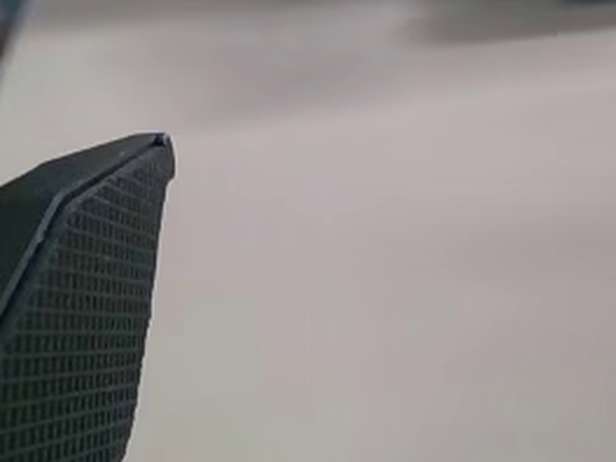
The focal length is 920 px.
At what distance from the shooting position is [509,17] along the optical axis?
38.2 centimetres

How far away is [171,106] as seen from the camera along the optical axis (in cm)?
34.3

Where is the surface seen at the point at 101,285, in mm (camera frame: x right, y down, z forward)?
(-18, 4, 83)

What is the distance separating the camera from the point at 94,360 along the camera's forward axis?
0.266 ft

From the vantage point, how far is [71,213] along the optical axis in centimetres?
7.6

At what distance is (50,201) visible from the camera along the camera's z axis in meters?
0.08

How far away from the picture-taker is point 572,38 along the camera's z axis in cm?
37.1

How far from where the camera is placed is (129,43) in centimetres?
37.5

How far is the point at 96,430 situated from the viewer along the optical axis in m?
0.08

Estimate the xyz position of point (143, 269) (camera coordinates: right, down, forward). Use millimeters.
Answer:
(-16, 3, 94)

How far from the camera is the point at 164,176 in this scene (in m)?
0.10
